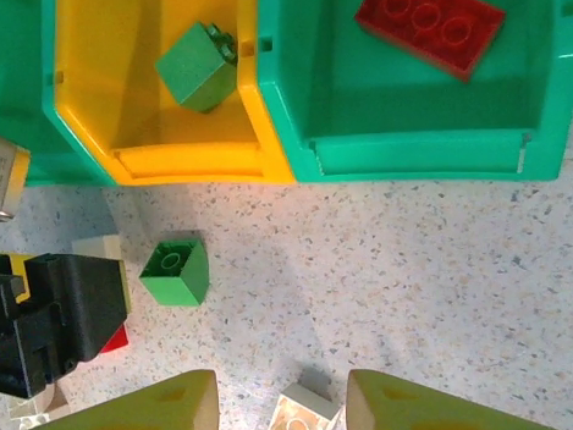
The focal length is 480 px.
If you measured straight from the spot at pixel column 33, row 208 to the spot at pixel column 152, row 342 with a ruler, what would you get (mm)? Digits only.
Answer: 149
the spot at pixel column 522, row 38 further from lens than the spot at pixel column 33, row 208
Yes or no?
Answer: no
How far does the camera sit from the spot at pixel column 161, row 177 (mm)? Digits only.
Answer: 282
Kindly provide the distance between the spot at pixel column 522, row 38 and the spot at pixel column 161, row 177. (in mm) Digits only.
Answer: 205
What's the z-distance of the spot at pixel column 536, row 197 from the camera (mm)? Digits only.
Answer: 236
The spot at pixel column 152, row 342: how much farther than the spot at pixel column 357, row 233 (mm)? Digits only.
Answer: 57
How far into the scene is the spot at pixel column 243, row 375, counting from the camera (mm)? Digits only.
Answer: 300
